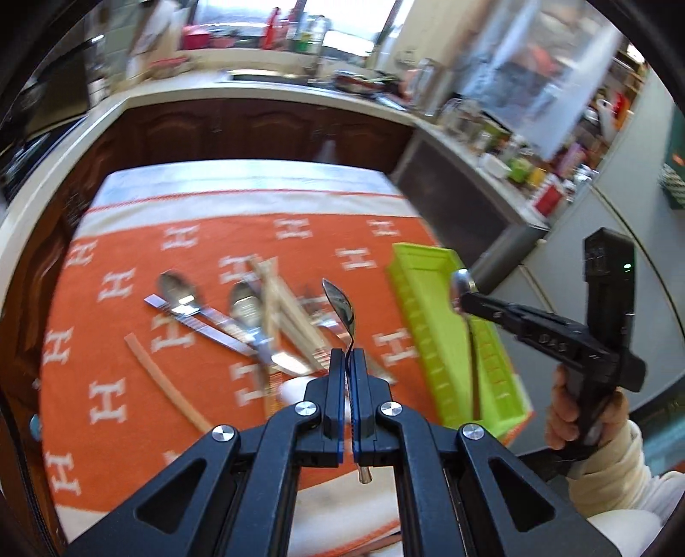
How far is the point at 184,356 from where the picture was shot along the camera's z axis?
0.234m

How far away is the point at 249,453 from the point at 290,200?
1.426 ft

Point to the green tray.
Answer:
(433, 300)

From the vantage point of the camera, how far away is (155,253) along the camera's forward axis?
11.48 inches

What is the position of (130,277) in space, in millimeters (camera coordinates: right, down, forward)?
(-269, -17, 258)

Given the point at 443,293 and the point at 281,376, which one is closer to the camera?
the point at 281,376

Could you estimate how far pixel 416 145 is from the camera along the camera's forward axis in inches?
36.43

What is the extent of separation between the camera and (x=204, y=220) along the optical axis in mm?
354

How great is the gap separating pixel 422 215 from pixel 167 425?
100.6 centimetres

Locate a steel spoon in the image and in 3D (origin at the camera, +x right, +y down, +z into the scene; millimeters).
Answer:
(341, 307), at (0, 9, 138)

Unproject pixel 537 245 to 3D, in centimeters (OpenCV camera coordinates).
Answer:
(55.7, -13.0, 58.8)

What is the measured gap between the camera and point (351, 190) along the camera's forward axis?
53.5cm

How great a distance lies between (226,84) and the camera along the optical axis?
1.909 ft

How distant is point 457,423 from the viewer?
9.95 inches

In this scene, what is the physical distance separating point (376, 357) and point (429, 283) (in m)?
0.177

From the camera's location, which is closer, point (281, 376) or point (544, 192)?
point (281, 376)

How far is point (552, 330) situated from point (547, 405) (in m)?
0.698

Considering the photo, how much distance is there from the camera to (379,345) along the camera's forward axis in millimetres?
320

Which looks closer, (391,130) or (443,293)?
(443,293)
